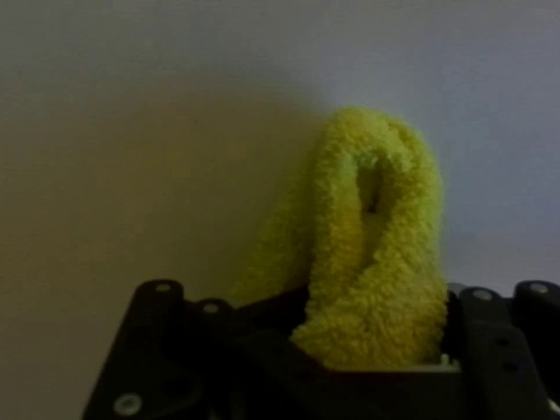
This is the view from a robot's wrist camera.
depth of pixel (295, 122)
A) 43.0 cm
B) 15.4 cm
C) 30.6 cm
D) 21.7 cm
B
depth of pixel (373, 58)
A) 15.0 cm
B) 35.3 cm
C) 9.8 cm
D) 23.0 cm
A
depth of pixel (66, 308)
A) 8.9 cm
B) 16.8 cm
B
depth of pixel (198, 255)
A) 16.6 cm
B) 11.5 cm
A
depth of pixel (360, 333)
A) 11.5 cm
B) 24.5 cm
A
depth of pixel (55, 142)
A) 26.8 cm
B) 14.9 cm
B
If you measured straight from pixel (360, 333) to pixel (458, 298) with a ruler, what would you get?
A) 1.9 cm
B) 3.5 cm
B
